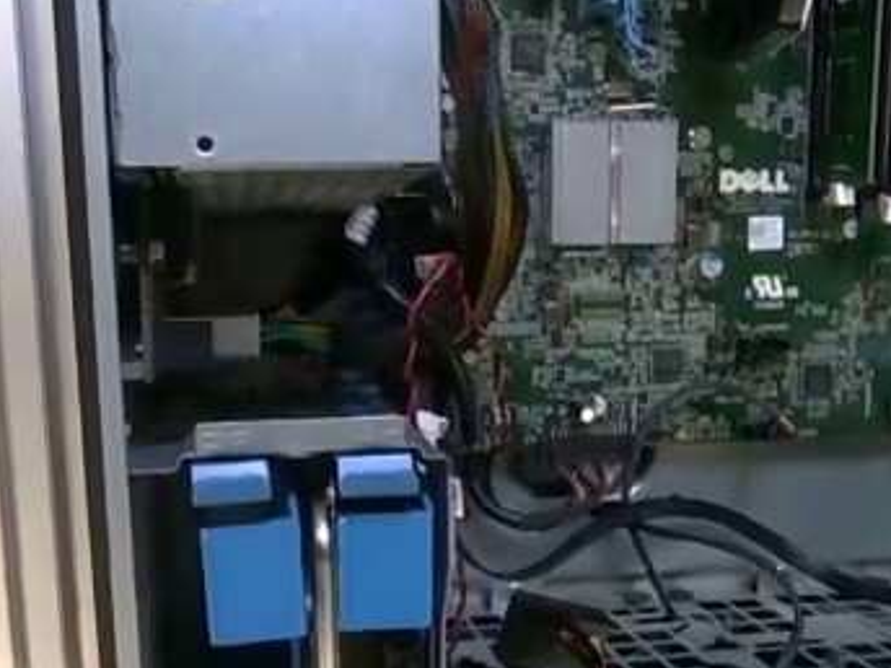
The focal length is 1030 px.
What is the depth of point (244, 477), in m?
0.212
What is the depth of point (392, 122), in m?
0.198
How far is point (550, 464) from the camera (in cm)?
36.6
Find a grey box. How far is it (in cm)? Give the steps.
Position in the image: (612, 161)
Opposite edges: (613, 117), (613, 244)
Apparent size = 244 - 117 = 127 px
Physical size: about 4.2 cm
Distance from the camera = focal length * physical size / apparent size = 1030 * 4.2 / 127 = 34.1 cm
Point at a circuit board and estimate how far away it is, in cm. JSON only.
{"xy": [856, 314], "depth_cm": 37.2}
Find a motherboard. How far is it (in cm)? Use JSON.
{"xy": [814, 68], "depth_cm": 35.2}
